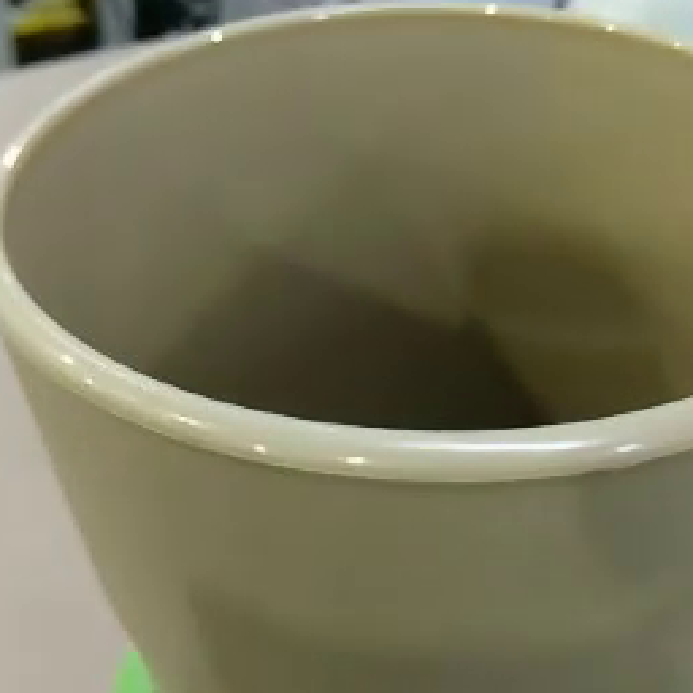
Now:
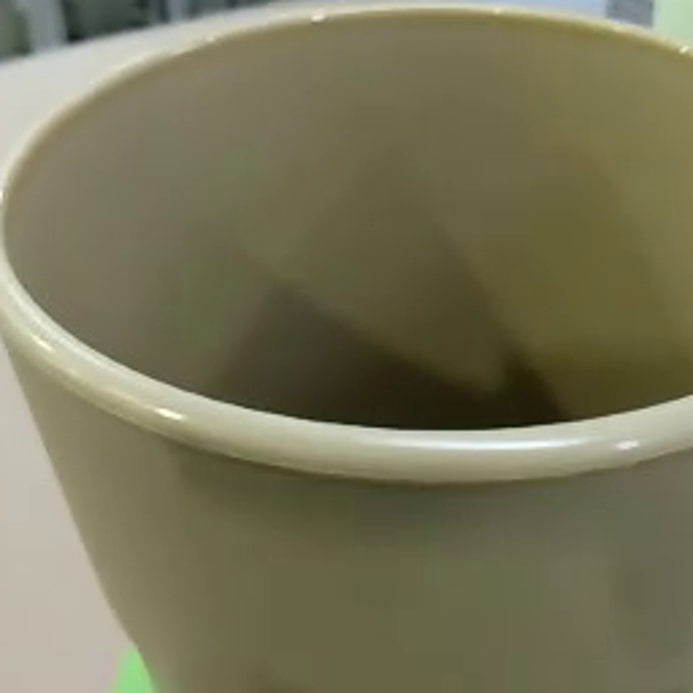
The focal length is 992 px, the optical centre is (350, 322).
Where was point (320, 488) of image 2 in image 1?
on the gripper
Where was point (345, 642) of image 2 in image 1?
on the gripper
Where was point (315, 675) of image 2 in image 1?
on the gripper
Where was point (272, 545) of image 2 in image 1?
on the gripper
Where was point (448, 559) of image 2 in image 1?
on the gripper
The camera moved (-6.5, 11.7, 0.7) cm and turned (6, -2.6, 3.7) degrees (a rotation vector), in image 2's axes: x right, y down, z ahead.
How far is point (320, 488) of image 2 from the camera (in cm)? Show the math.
Match in image 1: it moves with the camera, so can't triangulate
Depth ≈ 5.8 cm
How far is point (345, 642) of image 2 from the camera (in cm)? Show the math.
Match in image 1: it moves with the camera, so can't triangulate
Depth ≈ 6.9 cm
